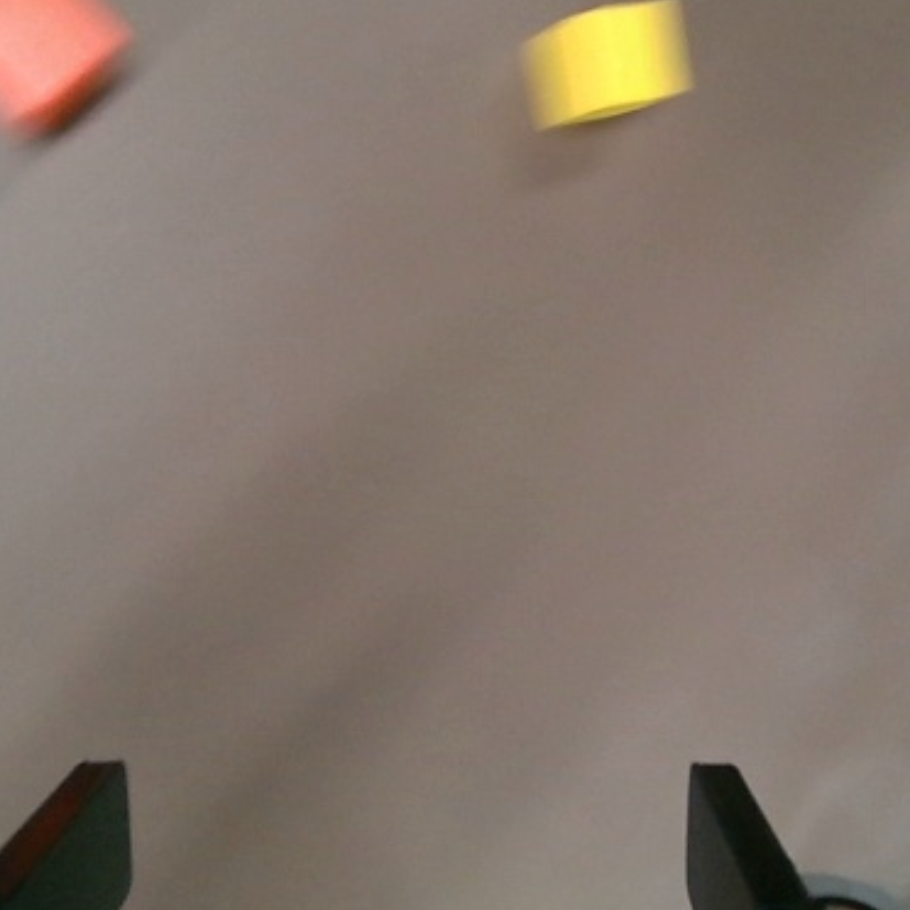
Would pushing the red block near x=33, y=45 away from the yellow cube near x=607, y=59 send it rightward in this image?
A. no
B. yes
Answer: A.
Seen from the camera, does reaching the yellow cube near x=607, y=59 from its right put the hand between the red block near x=33, y=45 and the yellow cube near x=607, y=59?
A. no
B. yes
Answer: A.
